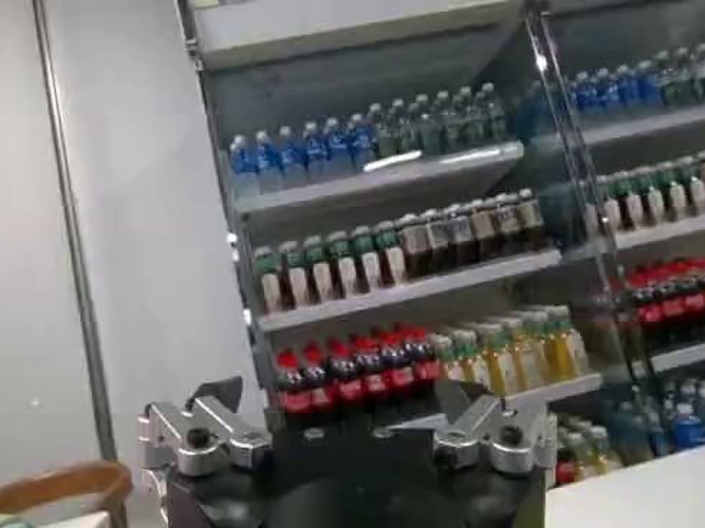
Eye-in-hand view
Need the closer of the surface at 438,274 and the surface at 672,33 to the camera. I'd say the surface at 438,274.
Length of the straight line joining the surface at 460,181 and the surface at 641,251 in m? Approximately 0.75 m.
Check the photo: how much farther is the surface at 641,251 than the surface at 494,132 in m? About 0.30 m further away.
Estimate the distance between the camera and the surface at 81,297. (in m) The depth is 1.75 m.
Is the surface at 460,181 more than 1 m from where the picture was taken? yes
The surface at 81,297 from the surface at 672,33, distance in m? Approximately 2.32 m.
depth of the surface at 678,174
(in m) 1.59 m or so.
